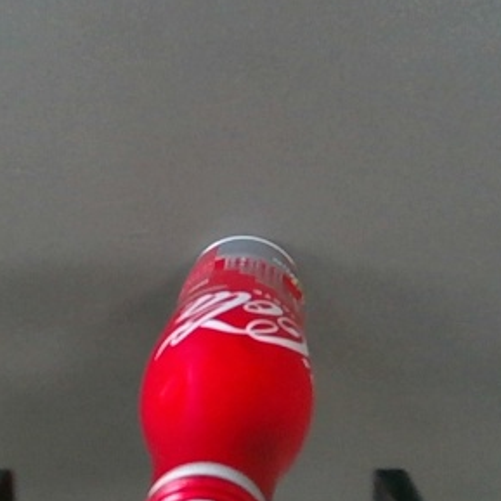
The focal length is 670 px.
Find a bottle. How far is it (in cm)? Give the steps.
Position in the image: (226, 396)
Edge pixels: (145, 434), (301, 444)
Apparent size = √((301 - 145)² + (444 - 434)²) = 156 px
Real size ≈ 4.1 cm
Distance = focal length · real size / apparent size = 670 · 4.1 / 156 = 17.6 cm
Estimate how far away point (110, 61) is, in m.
0.277
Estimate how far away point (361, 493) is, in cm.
32.1
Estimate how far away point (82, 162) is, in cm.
28.8
